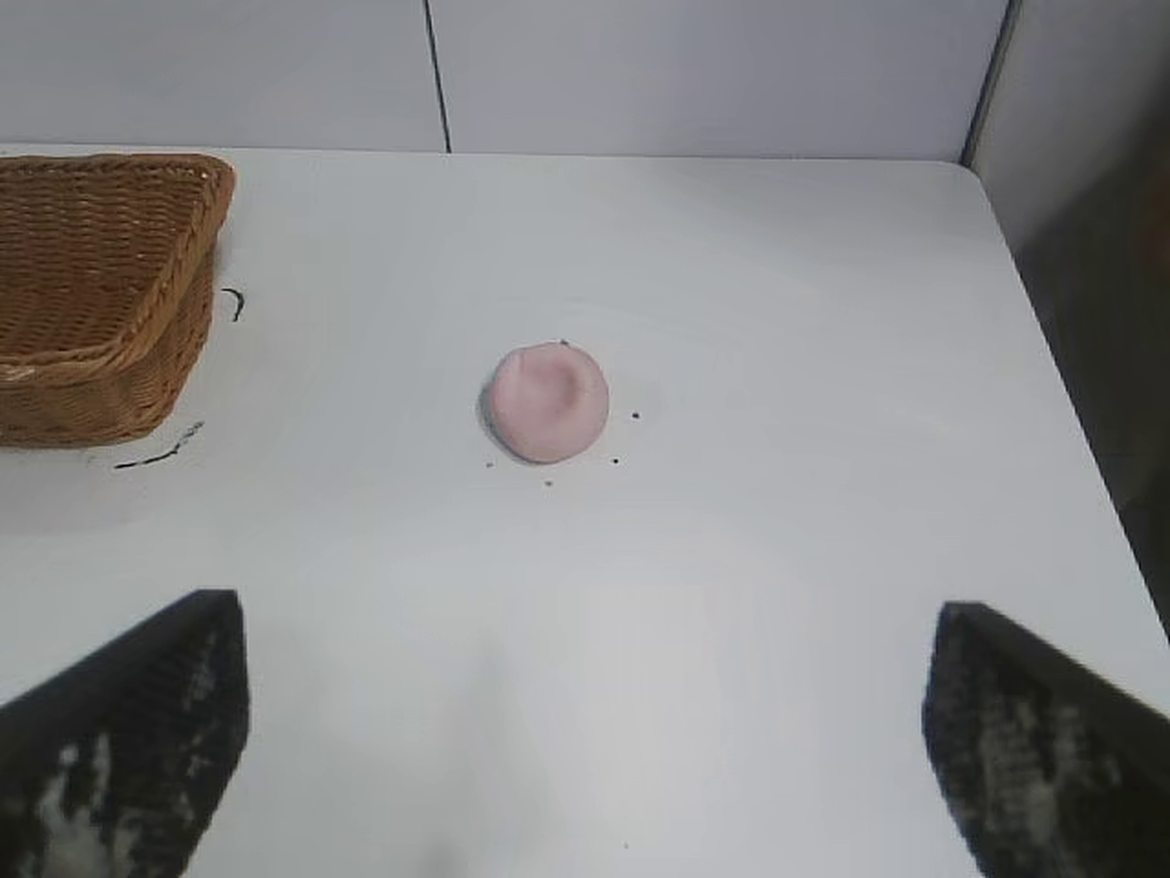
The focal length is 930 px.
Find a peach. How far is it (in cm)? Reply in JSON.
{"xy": [543, 401], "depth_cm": 50.0}
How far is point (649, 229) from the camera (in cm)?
64.9
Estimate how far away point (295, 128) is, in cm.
71.6
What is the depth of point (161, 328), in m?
0.472
